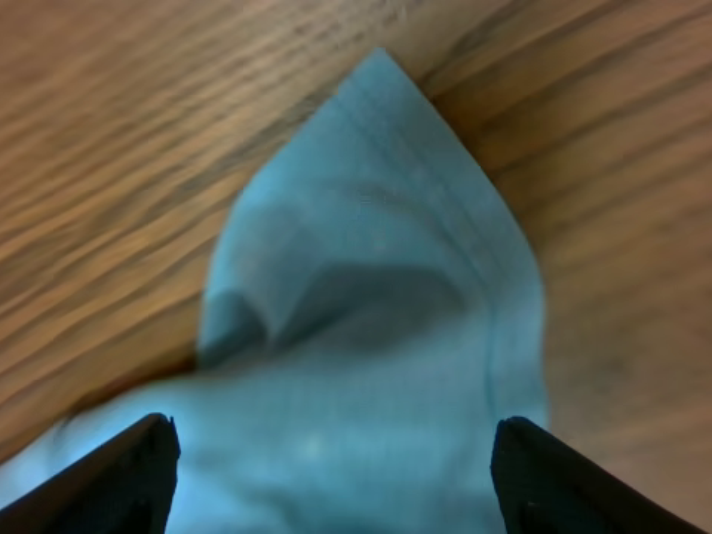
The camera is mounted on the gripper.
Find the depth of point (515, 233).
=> About 12.2 centimeters.
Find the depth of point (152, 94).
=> About 11.7 centimeters.
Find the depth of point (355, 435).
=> About 14.5 centimeters.
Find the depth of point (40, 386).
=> About 15.0 centimeters.
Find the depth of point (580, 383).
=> About 13.6 centimeters.
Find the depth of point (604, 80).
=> About 11.0 centimeters.
